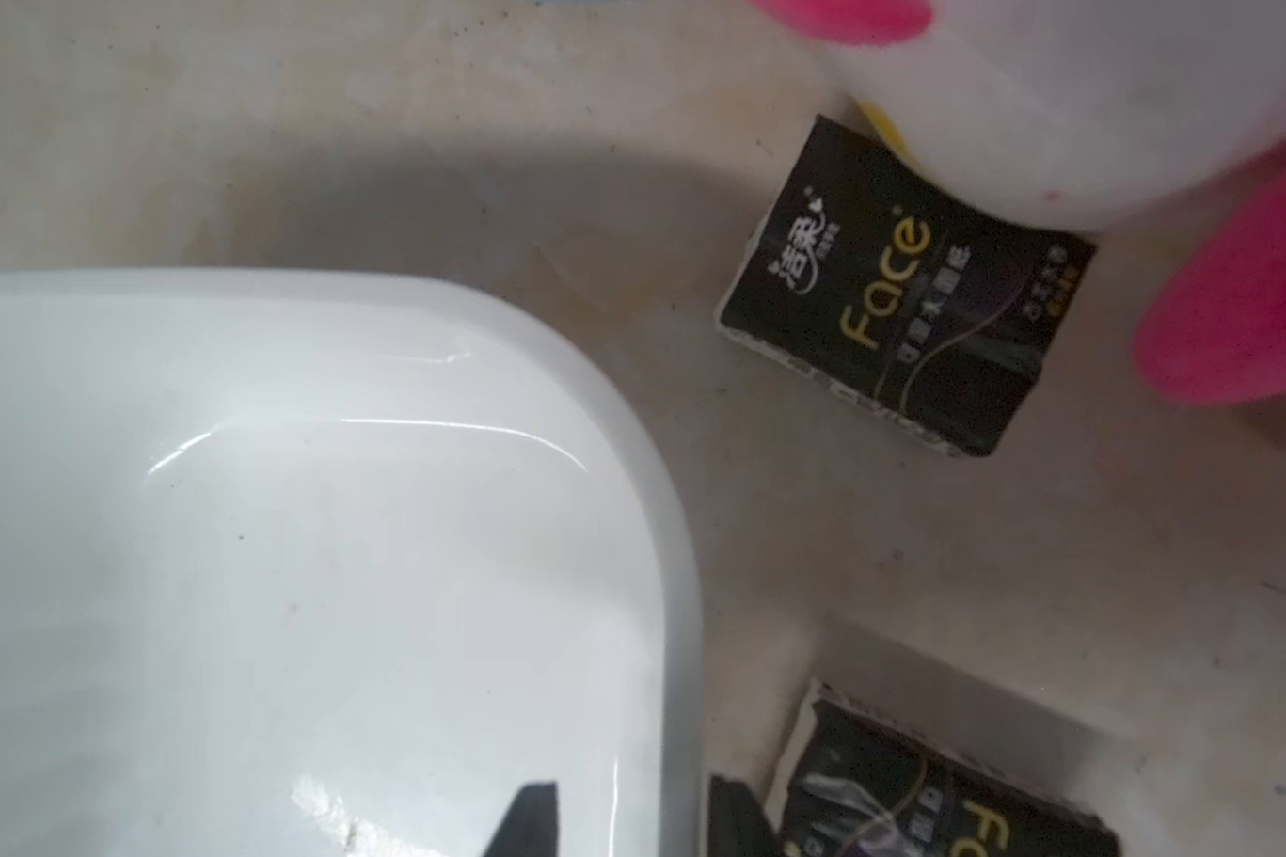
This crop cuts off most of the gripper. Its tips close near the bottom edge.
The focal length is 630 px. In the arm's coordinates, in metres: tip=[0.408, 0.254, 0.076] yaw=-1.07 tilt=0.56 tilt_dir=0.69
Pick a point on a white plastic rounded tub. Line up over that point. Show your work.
White plastic rounded tub: pixel (218, 568)
Going straight down, the gripper lands at: (634, 710)
Gap right in the image ≈ -0.106 m
Gap up in the image ≈ 0.029 m
Image right, in the arm's axes = (cos(yaw), sin(yaw)) = (cos(-1.07), sin(-1.07)) = (0.480, -0.877)
Image up, in the arm's axes = (-sin(yaw), cos(yaw)) = (0.877, 0.480)
Move = gap right · image right + gap up · image up = -0.106 · (0.480, -0.877) + 0.029 · (0.877, 0.480) = (-0.025, 0.107) m
Target = tip + move = (0.408, 0.254) + (-0.025, 0.107) = (0.383, 0.361) m
Length of the move = √((-0.025)² + 0.107²) = 0.110 m
Lined up before moving (within 0.02 m)? 0.110 ≥ 0.02, so no
